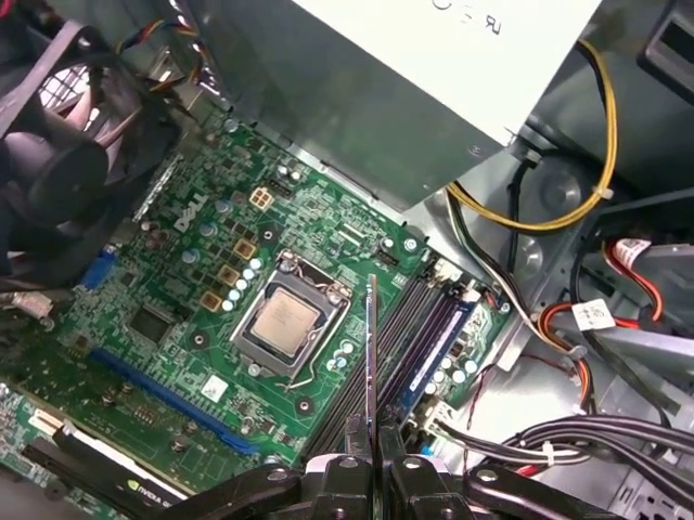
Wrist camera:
### Would pixel (397, 230) be more than 0.14 m from the camera in this shot? (yes/no)
Yes.

### How far is pixel (395, 218) from where the picture was taken? (Unit: m)
0.279 m.

### Distance from camera: which is greater, pixel (233, 47) or pixel (386, 284)?
Pixel (386, 284).

### Could you check if pixel (459, 329) is closer to the camera than 0.1 m? (yes/no)
No.

### Please report the distance between the lens and pixel (664, 137). (Unit: m)
0.222 m.

### Estimate the true distance between pixel (233, 47) and pixel (664, 137). (Unit: m)
0.220 m.

### Tell me the distance between pixel (459, 329) and pixel (421, 434). (Unit: m)
0.069 m.

